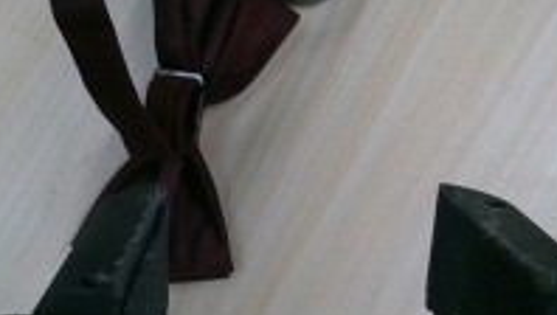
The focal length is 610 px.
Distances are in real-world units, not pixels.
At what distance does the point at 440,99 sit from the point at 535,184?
0.048 m

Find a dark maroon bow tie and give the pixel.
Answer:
[178,156]

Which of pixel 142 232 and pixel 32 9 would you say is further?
pixel 32 9

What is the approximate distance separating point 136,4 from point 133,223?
0.592ft

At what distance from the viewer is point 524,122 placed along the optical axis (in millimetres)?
241

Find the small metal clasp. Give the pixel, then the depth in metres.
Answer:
(178, 74), 0.237 metres

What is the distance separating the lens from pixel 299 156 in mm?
239

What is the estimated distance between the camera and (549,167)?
0.238 meters

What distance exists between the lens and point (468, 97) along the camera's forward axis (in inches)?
9.55

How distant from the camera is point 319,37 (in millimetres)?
246

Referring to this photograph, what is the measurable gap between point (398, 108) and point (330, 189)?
0.136 ft

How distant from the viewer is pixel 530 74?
0.244 m

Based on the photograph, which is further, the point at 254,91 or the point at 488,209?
the point at 254,91

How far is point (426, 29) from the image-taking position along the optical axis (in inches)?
9.71

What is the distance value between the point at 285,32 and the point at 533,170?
10.9 centimetres

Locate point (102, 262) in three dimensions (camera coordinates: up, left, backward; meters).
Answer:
(-0.013, 0.022, -0.076)

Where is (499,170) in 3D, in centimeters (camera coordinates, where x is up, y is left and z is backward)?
(-0.5, -8.4, -23.8)

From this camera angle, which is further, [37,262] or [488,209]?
[37,262]

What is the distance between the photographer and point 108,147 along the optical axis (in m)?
0.240
